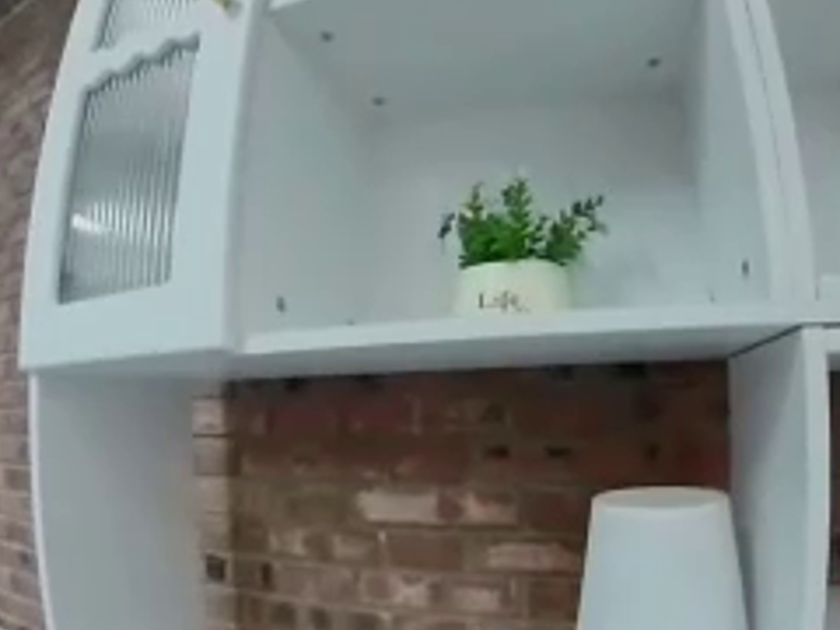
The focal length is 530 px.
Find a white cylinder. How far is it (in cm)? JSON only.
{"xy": [659, 600], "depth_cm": 36.4}
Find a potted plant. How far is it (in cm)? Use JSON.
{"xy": [519, 253], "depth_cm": 49.2}
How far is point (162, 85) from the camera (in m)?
0.414
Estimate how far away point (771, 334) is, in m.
0.336
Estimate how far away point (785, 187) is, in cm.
30.7
